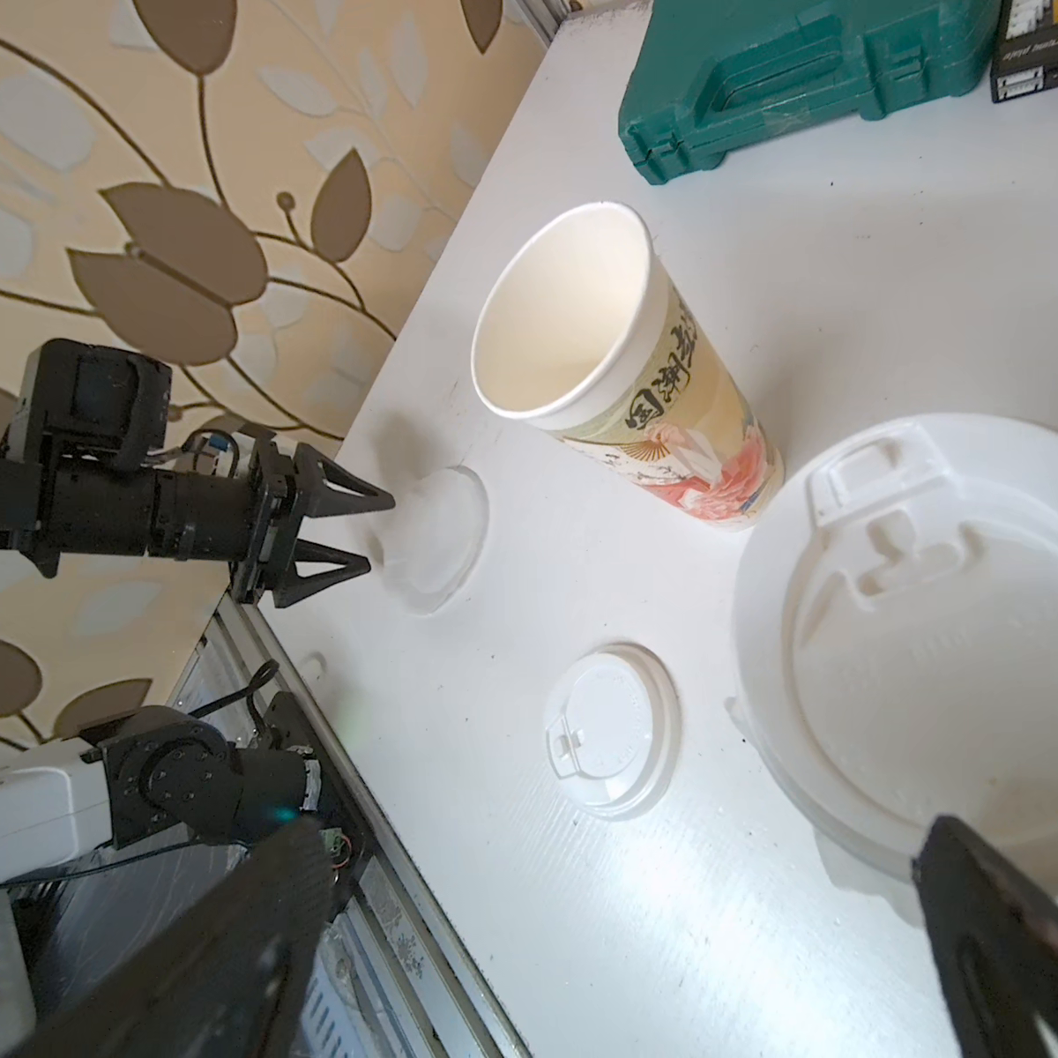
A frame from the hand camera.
Sliding the lid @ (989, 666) over to the cup would move it in the image in this vertical direction: up.
Taking the cup as reference, the lid appears on the right side in the photo.
the depth move for the lid to reach the cup, relative to the camera, is farther
